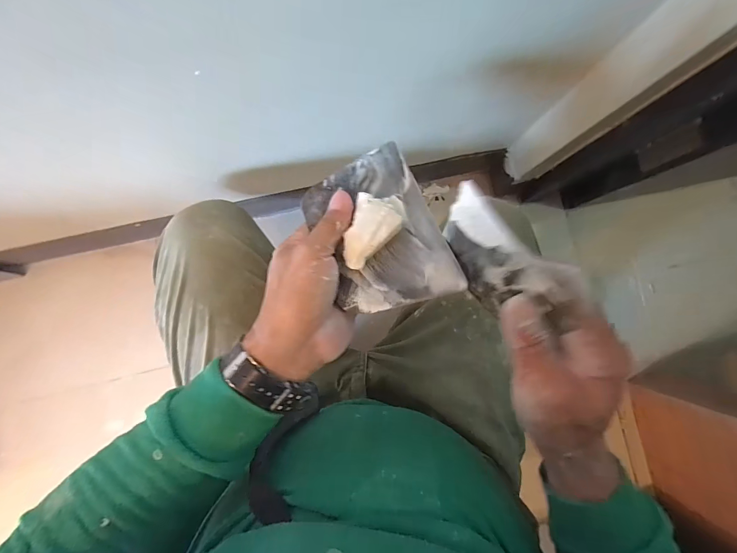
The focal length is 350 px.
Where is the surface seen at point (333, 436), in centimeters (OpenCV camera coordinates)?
(-3.0, 13.8, 29.8)

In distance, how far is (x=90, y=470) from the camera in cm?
23.5

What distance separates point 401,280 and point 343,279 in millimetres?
46

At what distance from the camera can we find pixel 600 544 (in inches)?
9.67

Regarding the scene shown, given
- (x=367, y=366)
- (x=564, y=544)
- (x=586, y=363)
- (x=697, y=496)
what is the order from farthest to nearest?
1. (x=697, y=496)
2. (x=367, y=366)
3. (x=564, y=544)
4. (x=586, y=363)

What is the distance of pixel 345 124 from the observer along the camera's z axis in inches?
33.22

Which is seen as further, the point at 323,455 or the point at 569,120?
the point at 569,120

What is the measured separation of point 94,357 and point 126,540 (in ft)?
2.315

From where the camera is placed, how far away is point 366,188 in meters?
0.300

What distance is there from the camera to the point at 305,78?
768mm

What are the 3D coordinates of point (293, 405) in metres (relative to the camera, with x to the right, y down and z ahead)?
(-0.055, 0.095, 0.255)

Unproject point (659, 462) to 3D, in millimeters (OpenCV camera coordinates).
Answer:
(618, 393, 734)

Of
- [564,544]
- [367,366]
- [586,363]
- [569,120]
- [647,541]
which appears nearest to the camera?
[586,363]

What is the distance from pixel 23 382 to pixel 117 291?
0.245 m

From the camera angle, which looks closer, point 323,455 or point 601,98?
point 323,455

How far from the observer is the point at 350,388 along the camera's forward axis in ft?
1.335

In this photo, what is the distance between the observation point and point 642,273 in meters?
0.809

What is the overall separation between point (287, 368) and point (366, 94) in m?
0.778

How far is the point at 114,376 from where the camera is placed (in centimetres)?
79.3

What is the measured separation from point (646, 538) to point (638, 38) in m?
0.458

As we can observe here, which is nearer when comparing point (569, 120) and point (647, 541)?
point (647, 541)

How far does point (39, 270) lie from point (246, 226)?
54.1 centimetres

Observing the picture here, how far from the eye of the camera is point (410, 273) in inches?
10.57
